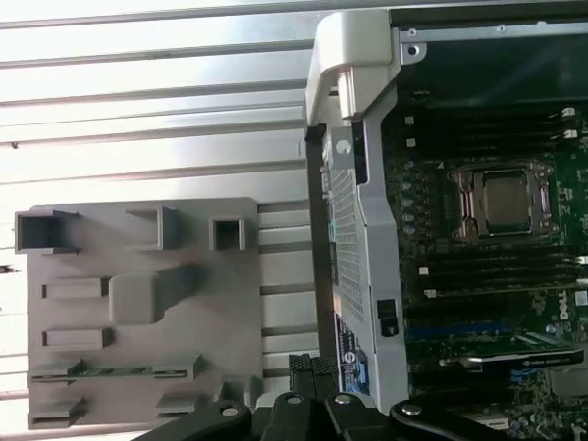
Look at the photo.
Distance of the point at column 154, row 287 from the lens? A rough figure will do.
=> Approximately 0.23 m.
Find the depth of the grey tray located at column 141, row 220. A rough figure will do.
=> Maybe 0.36 m.
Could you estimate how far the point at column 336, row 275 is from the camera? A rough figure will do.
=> 0.33 m from the camera.
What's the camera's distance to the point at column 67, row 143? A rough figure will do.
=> Its depth is about 0.37 m.
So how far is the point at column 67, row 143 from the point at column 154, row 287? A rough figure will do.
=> Estimated: 0.23 m.
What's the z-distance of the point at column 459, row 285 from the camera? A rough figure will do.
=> Roughly 0.36 m.
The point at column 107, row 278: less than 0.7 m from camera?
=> yep
